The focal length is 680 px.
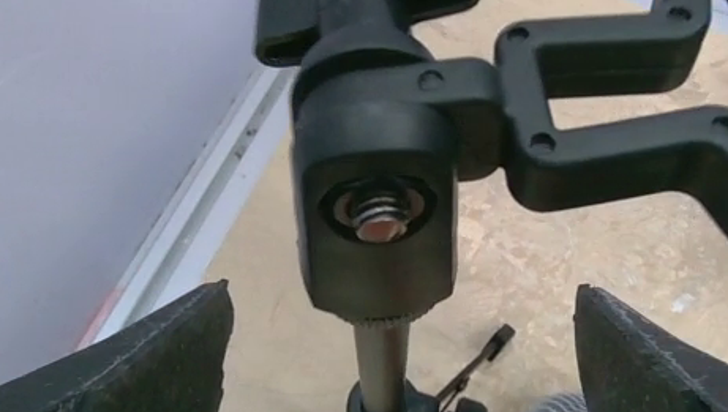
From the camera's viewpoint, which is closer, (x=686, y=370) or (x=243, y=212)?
(x=686, y=370)

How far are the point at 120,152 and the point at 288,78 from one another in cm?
12.1

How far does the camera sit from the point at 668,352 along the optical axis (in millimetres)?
99

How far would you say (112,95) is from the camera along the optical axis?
0.344 meters

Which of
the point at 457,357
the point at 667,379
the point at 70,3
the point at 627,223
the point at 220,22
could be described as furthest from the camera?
the point at 220,22

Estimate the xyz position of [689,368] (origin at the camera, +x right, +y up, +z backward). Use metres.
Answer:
(0.046, -0.023, -0.092)

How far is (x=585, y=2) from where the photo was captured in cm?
46.1

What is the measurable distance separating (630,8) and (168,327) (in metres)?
0.434

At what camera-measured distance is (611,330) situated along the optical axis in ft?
0.379

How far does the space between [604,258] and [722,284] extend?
0.068 m

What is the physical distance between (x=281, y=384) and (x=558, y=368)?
14.1 centimetres

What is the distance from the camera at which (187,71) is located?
1.305ft

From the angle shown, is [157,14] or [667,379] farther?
[157,14]

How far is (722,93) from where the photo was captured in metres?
0.421

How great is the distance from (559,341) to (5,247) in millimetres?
267

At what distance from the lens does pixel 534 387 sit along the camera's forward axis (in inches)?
13.36

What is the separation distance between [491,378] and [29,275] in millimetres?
228

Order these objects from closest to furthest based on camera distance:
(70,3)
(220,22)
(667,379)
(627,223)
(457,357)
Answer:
(667,379) < (70,3) < (457,357) < (627,223) < (220,22)

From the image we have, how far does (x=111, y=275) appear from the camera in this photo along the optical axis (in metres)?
0.394

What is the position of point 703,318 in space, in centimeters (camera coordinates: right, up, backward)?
(18.6, -6.1, -35.3)

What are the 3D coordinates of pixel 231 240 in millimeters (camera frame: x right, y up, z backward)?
(-71, -19, -384)

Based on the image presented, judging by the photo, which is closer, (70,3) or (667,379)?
(667,379)

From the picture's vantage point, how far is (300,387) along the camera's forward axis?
0.344 meters
